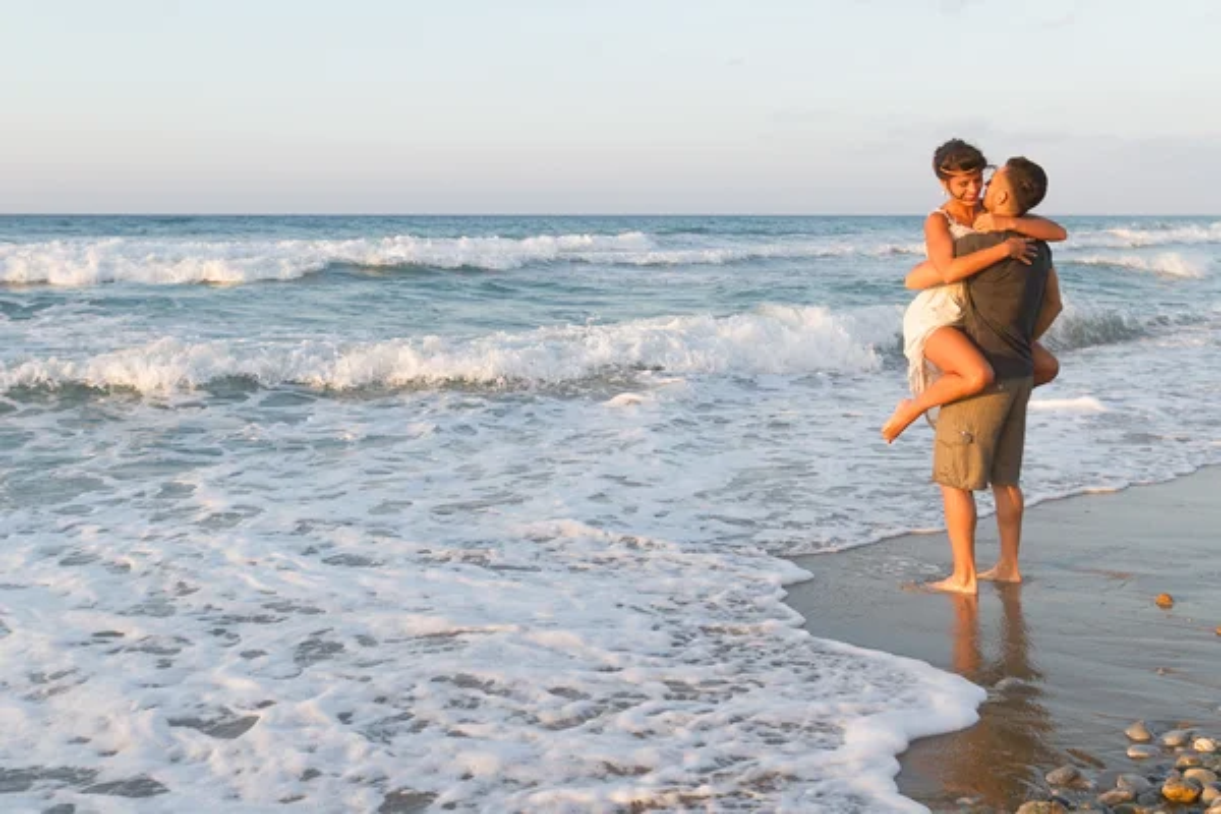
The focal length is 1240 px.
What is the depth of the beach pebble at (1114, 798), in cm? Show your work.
Endpoints: (1098, 800), (1134, 793)
True size ≈ 9.6 cm
Apparent size = √((1134 − 1098)² + (800 − 793)²) = 37 px
Distance = focal length × true size ÷ apparent size = 1240 × 9.6 ÷ 37 = 321.7 cm
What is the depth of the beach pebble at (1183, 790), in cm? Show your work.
Endpoints: (1161, 788), (1201, 792)
True size ≈ 10.7 cm
Apparent size = √((1201 − 1161)² + (792 − 788)²) = 40 px
Distance = focal length × true size ÷ apparent size = 1240 × 10.7 ÷ 40 = 331.7 cm
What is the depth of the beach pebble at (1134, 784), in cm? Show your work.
Endpoints: (1116, 780), (1153, 786)
True size ≈ 10.2 cm
Apparent size = √((1153 − 1116)² + (786 − 780)²) = 37 px
Distance = focal length × true size ÷ apparent size = 1240 × 10.2 ÷ 37 = 341.8 cm
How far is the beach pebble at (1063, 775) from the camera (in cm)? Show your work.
Endpoints: (1047, 782), (1078, 770)
True size ≈ 8.9 cm
Apparent size = √((1078 − 1047)² + (782 − 770)²) = 33 px
Distance = focal length × true size ÷ apparent size = 1240 × 8.9 ÷ 33 = 334.4 cm
